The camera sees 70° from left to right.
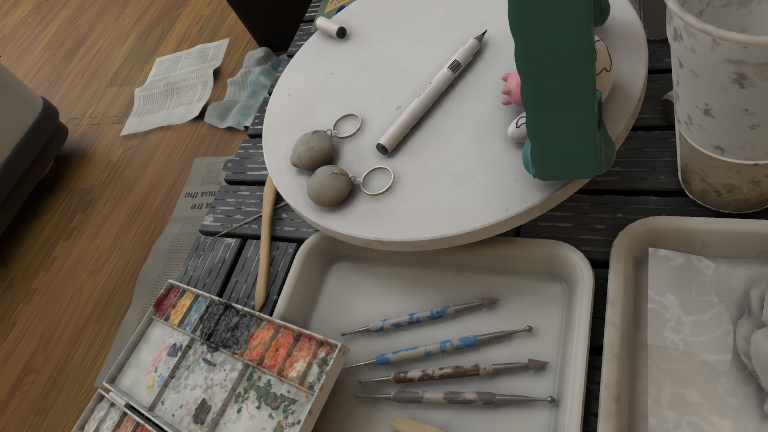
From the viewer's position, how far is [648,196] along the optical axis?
0.372 m

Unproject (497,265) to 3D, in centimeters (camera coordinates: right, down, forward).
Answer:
(7.5, 3.3, 36.2)

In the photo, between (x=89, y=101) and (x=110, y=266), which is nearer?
(x=110, y=266)

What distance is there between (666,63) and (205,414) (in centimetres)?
41.9

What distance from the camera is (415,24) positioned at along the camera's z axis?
0.455 m

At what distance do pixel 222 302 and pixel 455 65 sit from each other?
0.801 feet

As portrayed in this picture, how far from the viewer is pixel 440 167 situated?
361 mm

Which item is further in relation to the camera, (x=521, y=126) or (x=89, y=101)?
(x=89, y=101)

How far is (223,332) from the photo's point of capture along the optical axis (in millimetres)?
389

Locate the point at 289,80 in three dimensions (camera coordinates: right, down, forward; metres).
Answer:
(-0.082, -0.117, 0.472)

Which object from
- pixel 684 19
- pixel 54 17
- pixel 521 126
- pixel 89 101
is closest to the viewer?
pixel 684 19

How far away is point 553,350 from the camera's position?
0.326m

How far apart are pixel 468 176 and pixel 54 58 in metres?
1.147

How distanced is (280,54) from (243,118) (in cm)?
14.3

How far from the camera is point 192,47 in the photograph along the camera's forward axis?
3.232 ft

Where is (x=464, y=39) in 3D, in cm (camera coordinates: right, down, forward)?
(6.3, -13.7, 42.4)

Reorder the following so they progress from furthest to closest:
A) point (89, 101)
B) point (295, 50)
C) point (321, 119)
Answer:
1. point (89, 101)
2. point (295, 50)
3. point (321, 119)

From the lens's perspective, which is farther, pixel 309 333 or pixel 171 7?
pixel 171 7

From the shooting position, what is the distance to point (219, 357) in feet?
1.247

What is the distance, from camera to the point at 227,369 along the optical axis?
37.0 centimetres

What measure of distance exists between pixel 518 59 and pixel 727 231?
16.8 centimetres

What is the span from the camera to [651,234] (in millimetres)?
326

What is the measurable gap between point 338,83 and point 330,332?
200 mm
